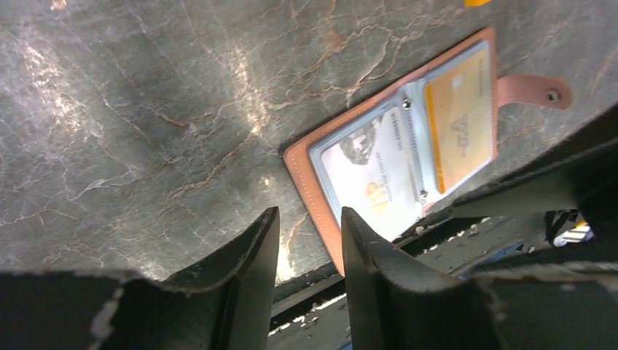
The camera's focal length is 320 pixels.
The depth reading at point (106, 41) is 111 millimetres.
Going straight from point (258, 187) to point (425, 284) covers 112 millimetres.
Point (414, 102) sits 183 millimetres from the camera.
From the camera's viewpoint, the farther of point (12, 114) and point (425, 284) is point (12, 114).
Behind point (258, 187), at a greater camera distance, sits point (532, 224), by 178 millimetres.
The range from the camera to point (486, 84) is 209 millimetres.
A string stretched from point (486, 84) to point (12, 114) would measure 244 millimetres.
